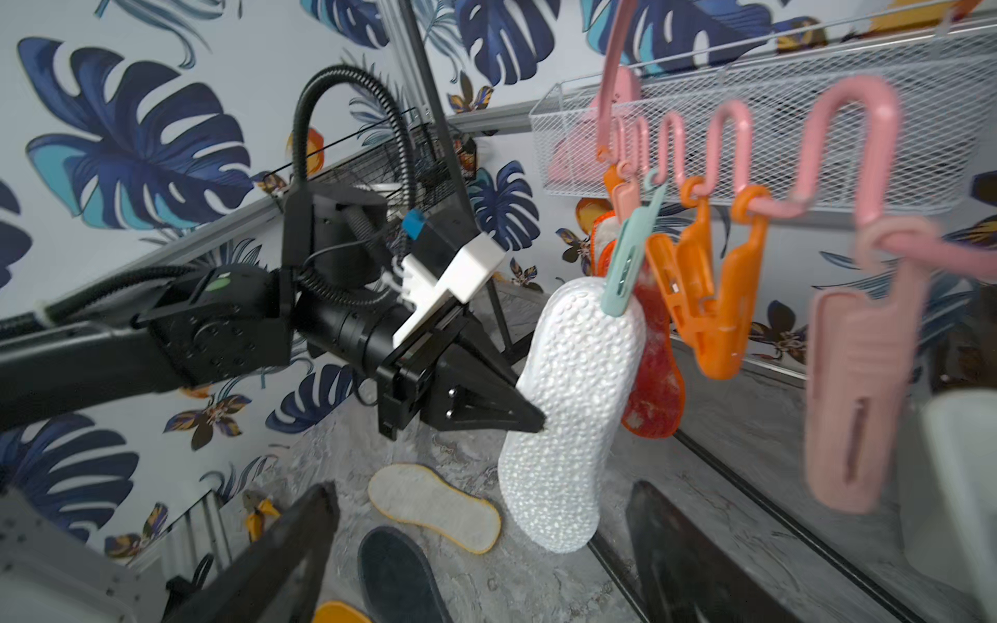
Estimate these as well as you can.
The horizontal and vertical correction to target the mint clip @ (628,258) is 7.6 centimeters to the right and 2.5 centimeters up.
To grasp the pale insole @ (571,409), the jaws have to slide right.
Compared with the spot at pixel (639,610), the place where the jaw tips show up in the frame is higher.
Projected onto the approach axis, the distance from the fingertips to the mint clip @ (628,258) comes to 11.6 centimeters.
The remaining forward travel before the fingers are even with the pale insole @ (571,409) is 12.3 centimeters.
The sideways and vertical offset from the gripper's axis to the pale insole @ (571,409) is 5.9 centimeters to the right and 7.9 centimeters down.
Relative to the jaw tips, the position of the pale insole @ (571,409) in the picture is higher.
